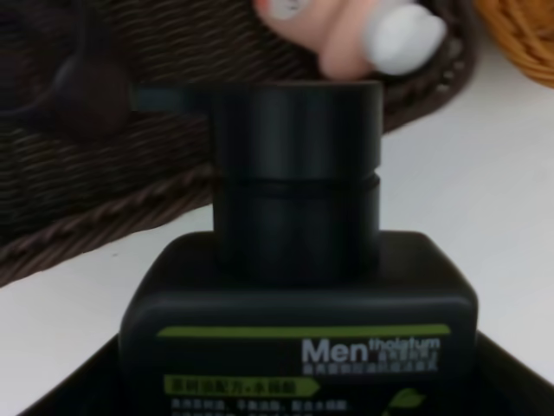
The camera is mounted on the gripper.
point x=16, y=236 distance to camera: 306mm
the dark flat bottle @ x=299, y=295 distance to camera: 93mm
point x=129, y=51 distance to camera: 304mm
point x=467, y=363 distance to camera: 95mm
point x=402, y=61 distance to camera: 228mm
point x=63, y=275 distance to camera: 312mm
